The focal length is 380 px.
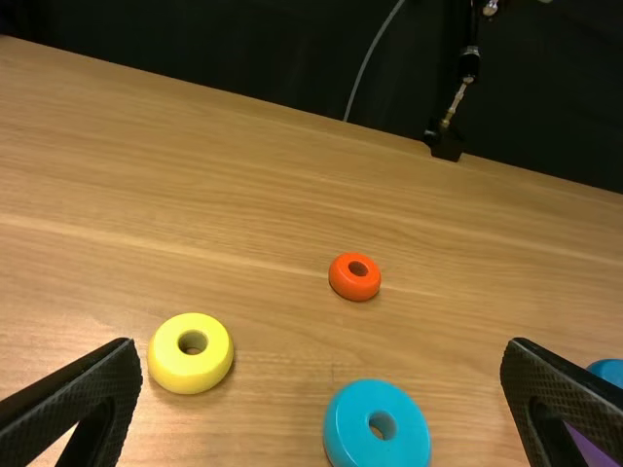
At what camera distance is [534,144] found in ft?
2.39

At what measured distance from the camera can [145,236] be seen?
0.991 ft

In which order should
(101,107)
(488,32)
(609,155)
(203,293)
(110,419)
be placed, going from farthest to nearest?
(609,155) > (488,32) > (101,107) > (203,293) > (110,419)

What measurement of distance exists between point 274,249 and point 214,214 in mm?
65

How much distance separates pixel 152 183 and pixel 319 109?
38.9 centimetres

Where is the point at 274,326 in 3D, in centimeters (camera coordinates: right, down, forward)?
(-2.9, 6.7, 26.9)

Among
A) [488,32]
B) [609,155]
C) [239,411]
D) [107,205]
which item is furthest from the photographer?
[609,155]

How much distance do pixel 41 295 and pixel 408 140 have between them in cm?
53.3

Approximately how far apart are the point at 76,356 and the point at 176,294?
0.07 metres

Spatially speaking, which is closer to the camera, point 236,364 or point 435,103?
point 236,364

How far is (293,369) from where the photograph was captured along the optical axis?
9.72 inches

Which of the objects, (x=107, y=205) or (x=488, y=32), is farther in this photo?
(x=488, y=32)

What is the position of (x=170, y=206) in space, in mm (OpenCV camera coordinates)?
(-128, -22, 337)

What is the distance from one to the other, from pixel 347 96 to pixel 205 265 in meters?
0.47

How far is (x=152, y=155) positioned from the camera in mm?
392

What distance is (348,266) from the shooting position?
31.1cm

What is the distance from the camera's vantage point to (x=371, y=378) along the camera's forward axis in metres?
0.26

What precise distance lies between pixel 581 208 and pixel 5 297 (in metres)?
0.71

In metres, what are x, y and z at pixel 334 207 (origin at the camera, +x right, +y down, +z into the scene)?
(0.021, -0.025, 0.406)

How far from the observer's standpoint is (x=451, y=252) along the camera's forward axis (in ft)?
1.31

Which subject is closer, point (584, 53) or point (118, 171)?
point (118, 171)

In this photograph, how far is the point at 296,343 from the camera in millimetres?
262

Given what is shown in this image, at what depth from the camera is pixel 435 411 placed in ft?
0.82
